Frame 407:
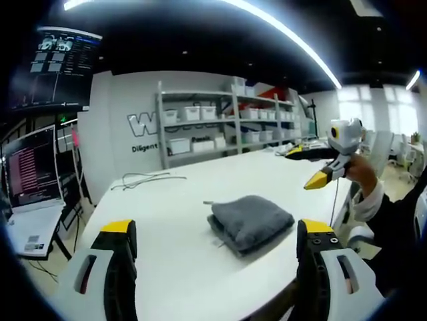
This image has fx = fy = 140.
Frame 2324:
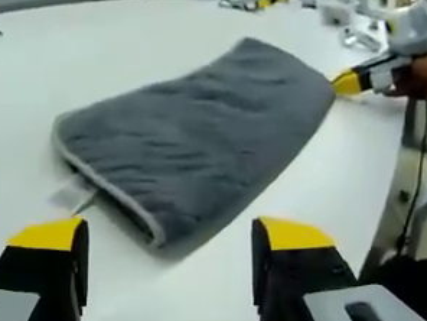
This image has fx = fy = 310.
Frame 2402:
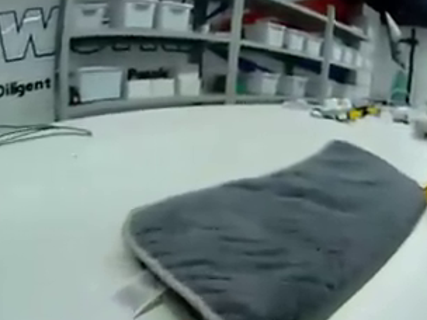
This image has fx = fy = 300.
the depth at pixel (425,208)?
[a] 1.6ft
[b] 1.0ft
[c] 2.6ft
b
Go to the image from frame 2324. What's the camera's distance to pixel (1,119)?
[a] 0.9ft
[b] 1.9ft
a
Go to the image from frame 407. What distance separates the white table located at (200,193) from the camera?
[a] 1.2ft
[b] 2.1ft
b
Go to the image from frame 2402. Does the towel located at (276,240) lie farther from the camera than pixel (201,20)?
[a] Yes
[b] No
b
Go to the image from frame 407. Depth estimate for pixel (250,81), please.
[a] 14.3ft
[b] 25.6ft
a
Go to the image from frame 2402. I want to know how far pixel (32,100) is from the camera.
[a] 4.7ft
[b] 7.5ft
b
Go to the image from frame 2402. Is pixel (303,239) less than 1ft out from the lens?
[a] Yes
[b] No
a
